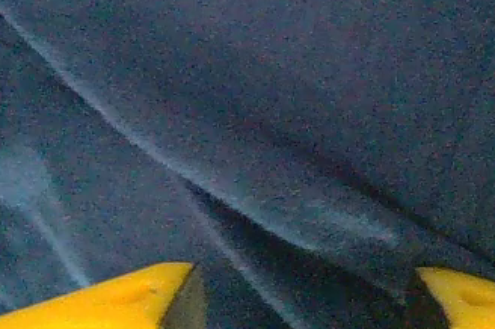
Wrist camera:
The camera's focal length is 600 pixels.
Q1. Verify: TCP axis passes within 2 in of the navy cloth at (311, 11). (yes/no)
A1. yes

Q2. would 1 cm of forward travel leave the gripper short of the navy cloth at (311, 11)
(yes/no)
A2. yes

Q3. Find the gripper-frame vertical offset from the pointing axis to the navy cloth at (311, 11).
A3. up by 1.5 in

